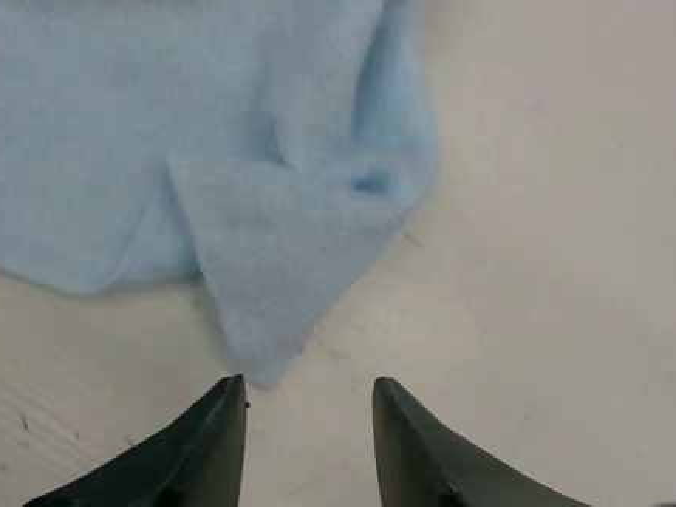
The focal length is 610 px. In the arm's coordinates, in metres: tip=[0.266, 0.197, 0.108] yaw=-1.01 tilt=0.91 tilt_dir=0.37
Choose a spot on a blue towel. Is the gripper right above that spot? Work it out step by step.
Blue towel: pixel (101, 115)
Spot straight below the gripper: (253, 367)
Error right in the picture ≈ -0.058 m
Error up in the picture ≈ 0.094 m
Picture right, in the arm's axes = (cos(yaw), sin(yaw)) = (cos(-1.01), sin(-1.01)) = (0.532, -0.847)
Picture up, in the arm's axes = (-sin(yaw), cos(yaw)) = (0.847, 0.532)
Move = error right · picture right + error up · picture up = -0.058 · (0.532, -0.847) + 0.094 · (0.847, 0.532) = (0.049, 0.099) m
New position = tip + move = (0.266, 0.197) + (0.049, 0.099) = (0.315, 0.296) m
Distance to move = √(0.049² + 0.099²) = 0.110 m
Lined up (within 0.02 m)? 0.110 ≥ 0.02, so no
